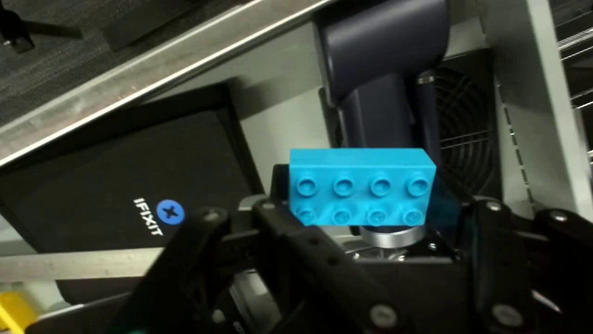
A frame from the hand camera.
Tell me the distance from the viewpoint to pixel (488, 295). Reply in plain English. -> I'd say 7.2 centimetres.
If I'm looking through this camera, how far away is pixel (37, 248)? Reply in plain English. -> 28.8 centimetres.
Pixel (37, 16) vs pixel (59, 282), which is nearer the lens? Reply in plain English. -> Pixel (59, 282), it seems.
